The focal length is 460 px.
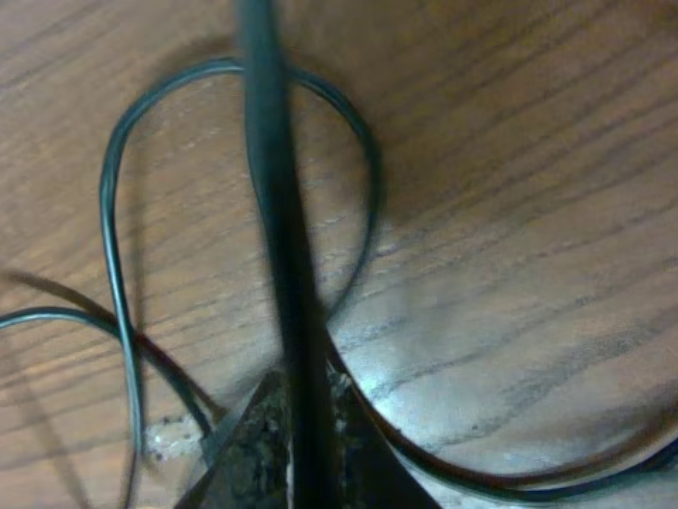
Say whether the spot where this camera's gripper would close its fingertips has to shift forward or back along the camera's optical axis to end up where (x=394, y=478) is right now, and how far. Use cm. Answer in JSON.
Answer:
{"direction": "back", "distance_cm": 3.6}

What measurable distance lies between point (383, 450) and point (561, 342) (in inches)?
3.79

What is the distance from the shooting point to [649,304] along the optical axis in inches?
5.30

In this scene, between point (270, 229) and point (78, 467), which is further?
point (78, 467)

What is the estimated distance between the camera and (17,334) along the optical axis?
7.12 inches

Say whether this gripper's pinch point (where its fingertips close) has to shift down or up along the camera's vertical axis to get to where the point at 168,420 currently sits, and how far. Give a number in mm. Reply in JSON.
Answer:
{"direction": "down", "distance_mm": 31}

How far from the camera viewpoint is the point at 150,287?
16.4 centimetres

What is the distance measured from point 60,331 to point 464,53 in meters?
0.178

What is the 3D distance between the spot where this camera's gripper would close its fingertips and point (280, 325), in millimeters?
64

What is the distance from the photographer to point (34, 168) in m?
0.163

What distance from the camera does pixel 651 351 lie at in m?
0.137

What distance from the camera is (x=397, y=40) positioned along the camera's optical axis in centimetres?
13.2

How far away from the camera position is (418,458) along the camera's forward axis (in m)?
0.157

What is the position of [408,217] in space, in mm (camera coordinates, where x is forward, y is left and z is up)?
(142, -21, 11)

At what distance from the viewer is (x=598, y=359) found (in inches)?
5.52

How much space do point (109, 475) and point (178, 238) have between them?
112 millimetres

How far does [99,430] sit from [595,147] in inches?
8.04

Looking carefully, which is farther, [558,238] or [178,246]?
[178,246]

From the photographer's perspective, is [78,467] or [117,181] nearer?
[117,181]

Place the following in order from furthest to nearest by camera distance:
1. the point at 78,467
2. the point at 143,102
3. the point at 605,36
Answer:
the point at 78,467
the point at 143,102
the point at 605,36

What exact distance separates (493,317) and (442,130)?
0.058m

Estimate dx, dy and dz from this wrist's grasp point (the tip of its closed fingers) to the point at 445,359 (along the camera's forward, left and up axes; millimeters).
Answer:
(54, -42, 1)

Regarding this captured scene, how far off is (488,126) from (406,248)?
42 millimetres

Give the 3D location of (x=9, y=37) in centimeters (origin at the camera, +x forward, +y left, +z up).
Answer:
(15.4, 11.9, 7.9)

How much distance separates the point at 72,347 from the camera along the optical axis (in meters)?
0.177

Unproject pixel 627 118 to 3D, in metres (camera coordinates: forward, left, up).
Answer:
(0.126, -0.075, 0.036)

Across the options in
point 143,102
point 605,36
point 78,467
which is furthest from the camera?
point 78,467
